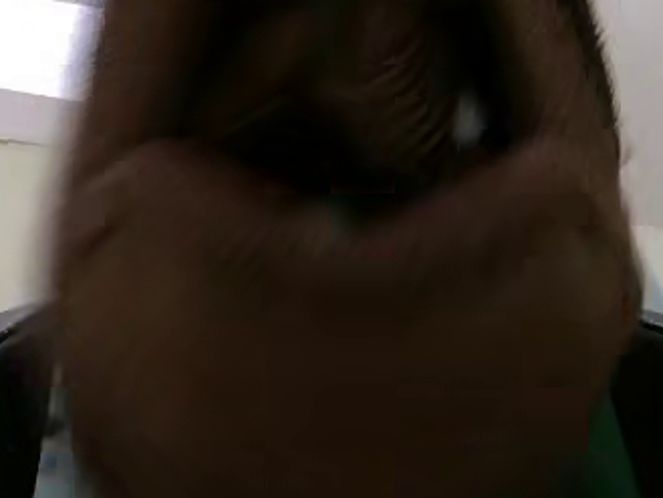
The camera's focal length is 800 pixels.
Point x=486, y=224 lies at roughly 7 centimeters from the camera.
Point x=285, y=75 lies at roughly 8 centimeters from the camera.
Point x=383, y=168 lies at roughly 8 centimeters from the camera.
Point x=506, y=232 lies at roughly 7 centimeters from the camera.
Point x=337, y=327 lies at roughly 6 centimeters from the camera.
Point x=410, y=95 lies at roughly 7 centimeters from the camera.
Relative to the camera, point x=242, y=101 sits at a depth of 8 centimeters.
